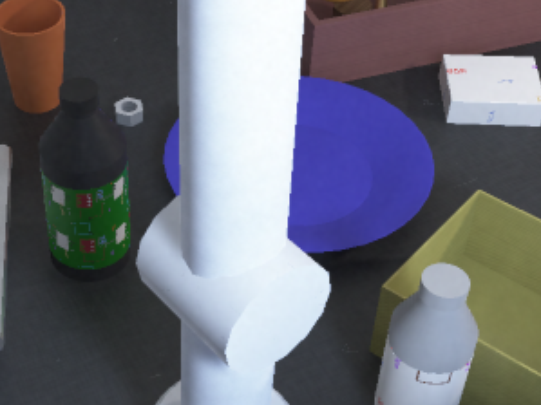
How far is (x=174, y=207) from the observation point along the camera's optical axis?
2.178 feet

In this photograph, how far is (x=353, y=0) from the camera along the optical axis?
1.183 m

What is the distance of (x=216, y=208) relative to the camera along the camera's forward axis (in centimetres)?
59.5

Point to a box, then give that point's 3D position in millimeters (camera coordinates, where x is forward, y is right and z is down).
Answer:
(491,91), at (1085, 201, -103)

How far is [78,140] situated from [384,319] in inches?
10.35

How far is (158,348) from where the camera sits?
87.2 centimetres

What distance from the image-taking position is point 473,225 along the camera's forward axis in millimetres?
938

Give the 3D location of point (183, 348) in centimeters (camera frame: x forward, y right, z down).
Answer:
(70.5, -5.4, 9.2)

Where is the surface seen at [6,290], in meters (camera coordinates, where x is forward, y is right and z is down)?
(0.899, -0.216, 0.073)

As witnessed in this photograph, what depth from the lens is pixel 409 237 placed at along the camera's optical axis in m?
0.978

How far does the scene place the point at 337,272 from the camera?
944mm

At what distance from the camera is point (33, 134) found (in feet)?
3.440

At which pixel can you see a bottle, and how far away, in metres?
[426,360], 0.754 metres
